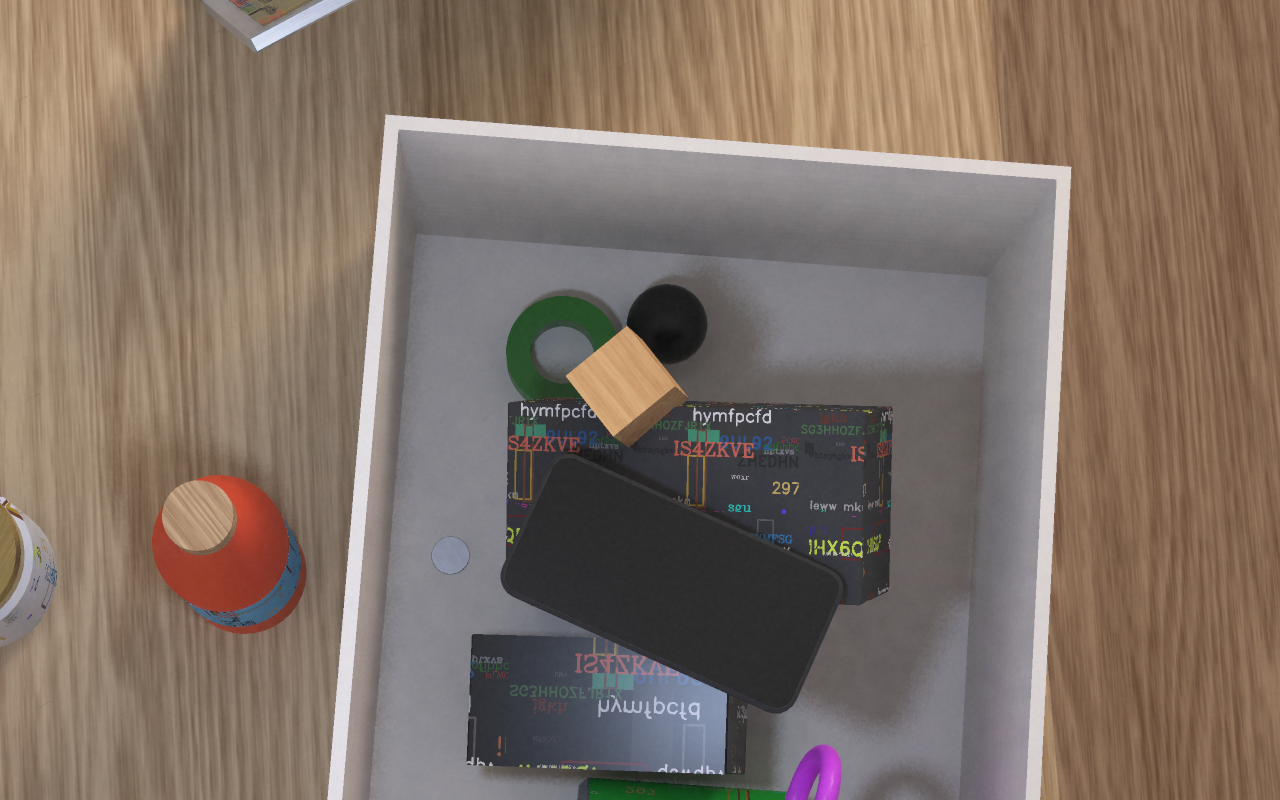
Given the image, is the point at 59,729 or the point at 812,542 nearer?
the point at 812,542

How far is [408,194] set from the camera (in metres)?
1.513

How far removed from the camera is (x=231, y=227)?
5.281ft

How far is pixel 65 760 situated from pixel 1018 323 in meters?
0.508

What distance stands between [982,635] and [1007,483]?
3.46 inches

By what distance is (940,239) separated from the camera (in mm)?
1537

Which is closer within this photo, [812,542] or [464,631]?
[812,542]

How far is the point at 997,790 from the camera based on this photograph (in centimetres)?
144.4

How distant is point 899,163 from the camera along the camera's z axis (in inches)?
55.13

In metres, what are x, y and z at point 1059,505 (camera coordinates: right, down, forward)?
(0.317, 0.080, 2.429)

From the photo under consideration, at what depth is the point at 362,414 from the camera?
4.511ft

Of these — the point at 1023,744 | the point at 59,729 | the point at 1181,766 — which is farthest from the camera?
the point at 1181,766

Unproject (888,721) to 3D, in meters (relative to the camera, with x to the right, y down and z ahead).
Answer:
(0.122, 0.158, 1.579)

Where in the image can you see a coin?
[450,555]

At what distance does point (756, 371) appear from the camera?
5.263 feet

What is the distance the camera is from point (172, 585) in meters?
1.439

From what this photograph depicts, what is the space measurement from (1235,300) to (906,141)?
89.2 cm

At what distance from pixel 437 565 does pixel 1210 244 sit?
1054 mm

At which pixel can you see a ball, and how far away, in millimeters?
(669, 322), 1566 millimeters
